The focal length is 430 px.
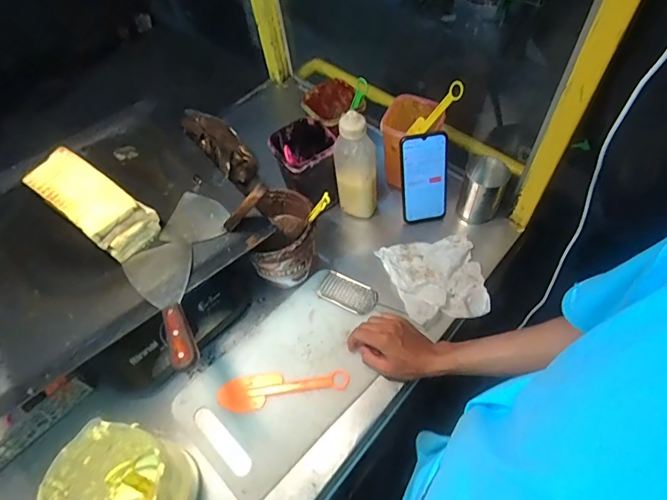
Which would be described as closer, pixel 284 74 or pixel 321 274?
pixel 321 274

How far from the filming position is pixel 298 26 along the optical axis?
1.793m

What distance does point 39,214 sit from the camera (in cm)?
66.7

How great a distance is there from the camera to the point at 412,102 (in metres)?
0.764

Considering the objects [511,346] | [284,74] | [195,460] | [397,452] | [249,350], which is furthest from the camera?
[397,452]

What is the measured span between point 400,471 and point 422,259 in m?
0.819

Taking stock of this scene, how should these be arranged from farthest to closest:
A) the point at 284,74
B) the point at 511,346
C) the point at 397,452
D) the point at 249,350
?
the point at 397,452
the point at 284,74
the point at 249,350
the point at 511,346

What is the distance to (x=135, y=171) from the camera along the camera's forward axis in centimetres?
74.5

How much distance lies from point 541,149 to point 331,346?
45.3 cm

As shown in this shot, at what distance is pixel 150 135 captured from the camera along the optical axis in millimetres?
784

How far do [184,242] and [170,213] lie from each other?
0.060 meters

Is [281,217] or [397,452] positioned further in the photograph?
[397,452]

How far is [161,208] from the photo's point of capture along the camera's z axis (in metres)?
0.675

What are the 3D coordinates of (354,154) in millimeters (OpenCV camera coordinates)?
(35, -149, 674)

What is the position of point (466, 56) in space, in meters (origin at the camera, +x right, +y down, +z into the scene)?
(0.500, -0.727, 1.579)

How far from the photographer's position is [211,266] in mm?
619

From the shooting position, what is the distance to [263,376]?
67.3cm

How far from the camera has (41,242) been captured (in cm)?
65.4

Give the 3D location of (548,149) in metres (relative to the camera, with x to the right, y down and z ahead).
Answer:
(0.334, -0.155, 0.643)

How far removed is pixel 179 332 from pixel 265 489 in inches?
9.64

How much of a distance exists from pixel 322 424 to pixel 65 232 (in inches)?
18.24

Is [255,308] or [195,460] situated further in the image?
[255,308]

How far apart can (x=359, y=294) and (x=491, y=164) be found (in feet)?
1.071
